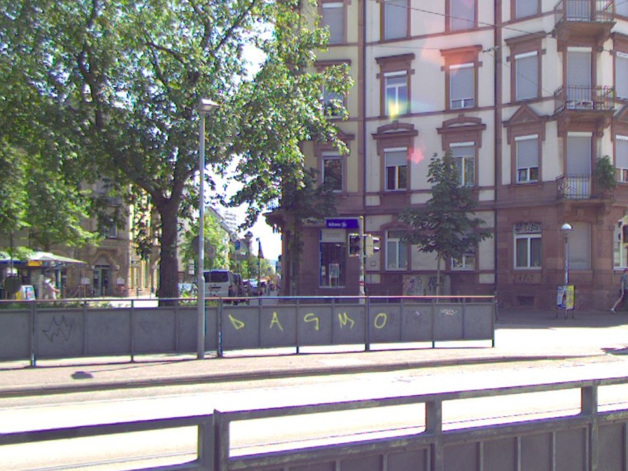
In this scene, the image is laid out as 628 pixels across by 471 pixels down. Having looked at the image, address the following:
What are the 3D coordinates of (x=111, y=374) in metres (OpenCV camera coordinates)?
(-2.67, 1.79, 9.46)

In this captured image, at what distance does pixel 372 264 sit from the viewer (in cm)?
3402

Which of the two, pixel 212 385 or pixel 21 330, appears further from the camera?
pixel 21 330

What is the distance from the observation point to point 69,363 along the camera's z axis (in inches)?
416

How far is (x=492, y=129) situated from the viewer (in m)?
31.5

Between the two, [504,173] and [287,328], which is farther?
[504,173]

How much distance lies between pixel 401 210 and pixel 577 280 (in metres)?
8.26

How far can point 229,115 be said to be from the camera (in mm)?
17457

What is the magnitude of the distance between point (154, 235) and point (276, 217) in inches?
602

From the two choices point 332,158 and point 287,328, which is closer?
point 287,328

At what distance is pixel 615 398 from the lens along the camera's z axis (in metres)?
7.90

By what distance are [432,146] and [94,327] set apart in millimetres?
24261

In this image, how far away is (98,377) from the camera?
9.25 meters

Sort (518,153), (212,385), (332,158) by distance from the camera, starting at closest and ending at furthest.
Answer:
(212,385), (518,153), (332,158)

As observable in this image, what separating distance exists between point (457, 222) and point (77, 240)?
3458cm

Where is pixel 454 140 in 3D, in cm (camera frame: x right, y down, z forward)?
(668, -432, 3242)

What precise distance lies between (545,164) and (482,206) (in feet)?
11.5

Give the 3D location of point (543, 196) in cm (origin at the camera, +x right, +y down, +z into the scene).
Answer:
(1007, -165, 2952)

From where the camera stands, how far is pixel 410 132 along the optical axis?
3337 cm

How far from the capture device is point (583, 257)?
96.5ft

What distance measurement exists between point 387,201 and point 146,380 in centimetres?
2523

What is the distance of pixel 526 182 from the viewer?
30221 millimetres

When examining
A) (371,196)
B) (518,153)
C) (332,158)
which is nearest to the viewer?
(518,153)
